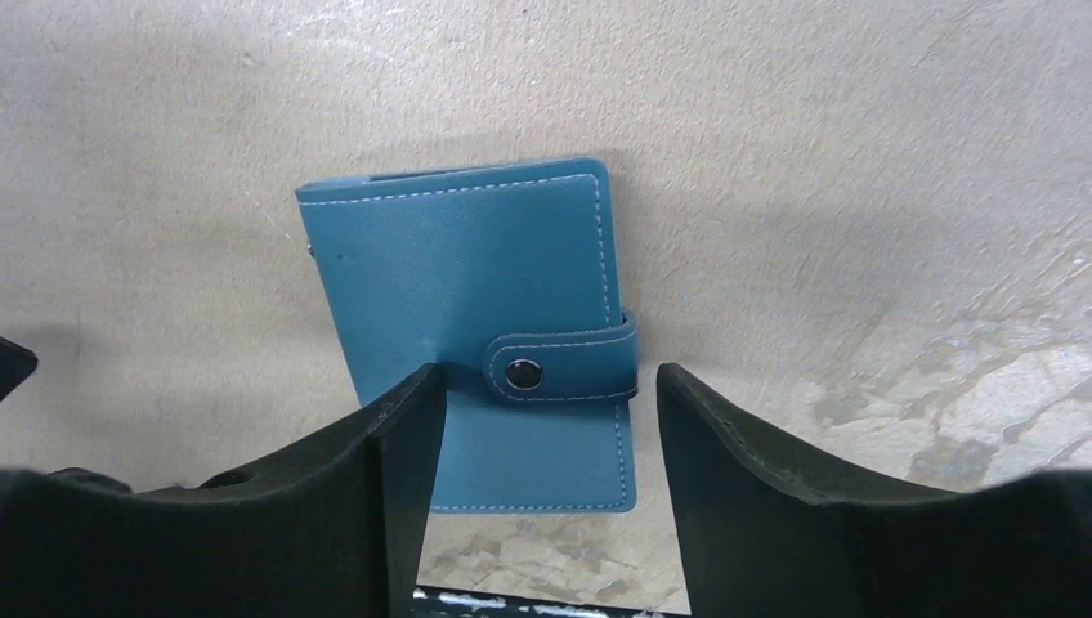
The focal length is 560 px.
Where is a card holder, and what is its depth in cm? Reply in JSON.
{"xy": [468, 263], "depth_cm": 13.5}
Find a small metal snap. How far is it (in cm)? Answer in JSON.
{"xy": [520, 372], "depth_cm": 14.5}
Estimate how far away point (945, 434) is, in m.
0.17
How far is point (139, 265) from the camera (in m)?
0.16
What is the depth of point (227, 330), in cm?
17.0
